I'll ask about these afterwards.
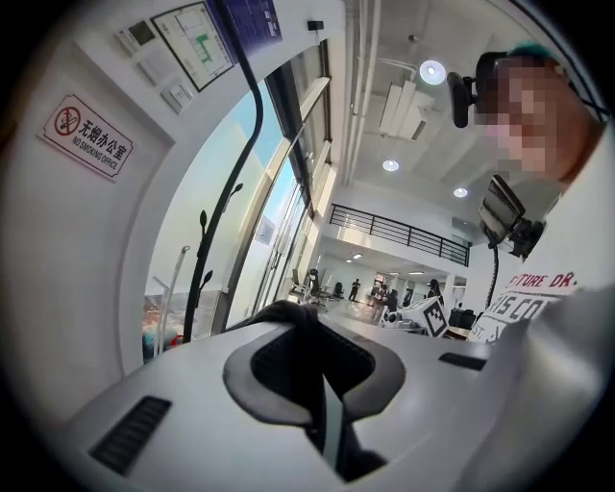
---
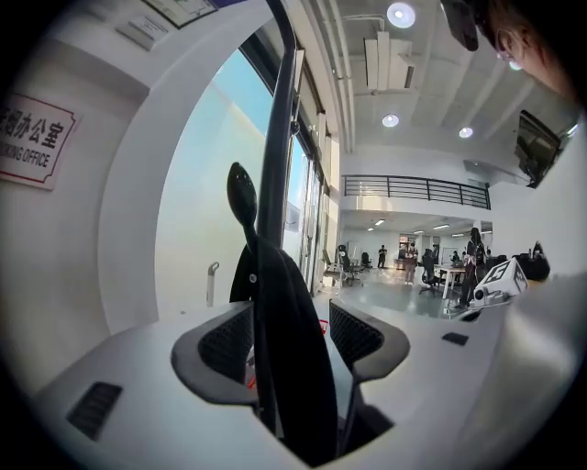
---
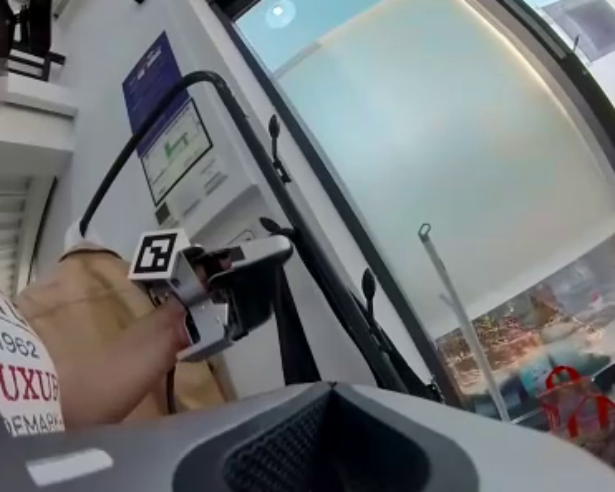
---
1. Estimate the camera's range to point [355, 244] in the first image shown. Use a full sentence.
Looking through the camera, point [355, 244] in the first image shown is about 5.0 meters away.
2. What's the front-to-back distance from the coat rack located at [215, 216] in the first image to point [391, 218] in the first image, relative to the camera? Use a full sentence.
Along the optical axis, point [391, 218] in the first image is offset behind the coat rack located at [215, 216] in the first image by 4.7 meters.
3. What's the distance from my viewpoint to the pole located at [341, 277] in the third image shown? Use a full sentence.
The distance between the lens and the pole located at [341, 277] in the third image shown is 0.3 meters.
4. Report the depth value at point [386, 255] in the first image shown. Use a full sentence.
Point [386, 255] in the first image shown lies at roughly 5.0 meters from the camera.
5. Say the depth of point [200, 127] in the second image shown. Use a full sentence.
In camera coordinates, point [200, 127] in the second image shown has a depth of 0.5 meters.
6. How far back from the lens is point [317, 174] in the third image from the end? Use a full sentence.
The estimated depth of point [317, 174] in the third image from the end from the camera is 3.6 meters.
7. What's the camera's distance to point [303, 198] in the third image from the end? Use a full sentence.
From where the picture was taken, point [303, 198] in the third image from the end is about 2.9 meters away.
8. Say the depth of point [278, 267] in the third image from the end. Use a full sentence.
The photo places point [278, 267] in the third image from the end at a depth of 2.7 meters.
